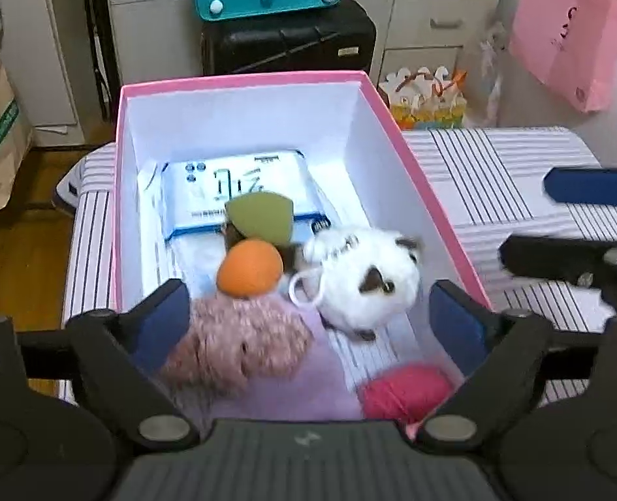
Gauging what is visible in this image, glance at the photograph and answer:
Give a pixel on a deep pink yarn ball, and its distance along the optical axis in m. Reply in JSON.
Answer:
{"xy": [406, 391], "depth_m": 0.289}

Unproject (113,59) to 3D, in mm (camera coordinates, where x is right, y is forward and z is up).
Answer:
(-475, 1044, 449)

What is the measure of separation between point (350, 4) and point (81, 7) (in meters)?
0.727

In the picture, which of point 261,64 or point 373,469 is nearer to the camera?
point 373,469

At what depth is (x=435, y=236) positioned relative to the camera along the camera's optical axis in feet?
1.007

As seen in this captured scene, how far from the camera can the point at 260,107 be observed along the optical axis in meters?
0.384

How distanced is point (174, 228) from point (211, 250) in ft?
0.109

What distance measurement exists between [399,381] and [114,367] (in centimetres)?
24.1

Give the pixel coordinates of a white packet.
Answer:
(233,189)

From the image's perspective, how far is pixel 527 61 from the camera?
992 millimetres

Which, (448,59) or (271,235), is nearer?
(271,235)

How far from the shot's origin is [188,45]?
102.4 cm

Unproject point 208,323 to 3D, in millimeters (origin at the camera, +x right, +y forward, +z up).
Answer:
(-57, 274, -43)

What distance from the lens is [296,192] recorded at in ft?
1.280

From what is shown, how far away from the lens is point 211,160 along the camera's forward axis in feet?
1.314

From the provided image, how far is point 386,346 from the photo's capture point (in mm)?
348

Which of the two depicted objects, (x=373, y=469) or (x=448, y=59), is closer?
(x=373, y=469)

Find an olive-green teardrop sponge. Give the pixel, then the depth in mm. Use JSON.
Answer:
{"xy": [262, 218], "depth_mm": 339}

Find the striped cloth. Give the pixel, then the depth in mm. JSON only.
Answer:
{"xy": [507, 176], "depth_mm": 483}

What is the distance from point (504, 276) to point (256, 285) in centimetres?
22.1

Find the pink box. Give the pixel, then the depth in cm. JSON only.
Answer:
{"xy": [253, 91], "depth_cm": 36.9}

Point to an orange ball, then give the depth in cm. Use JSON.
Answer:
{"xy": [249, 269], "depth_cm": 32.3}

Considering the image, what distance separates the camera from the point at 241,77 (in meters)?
0.357
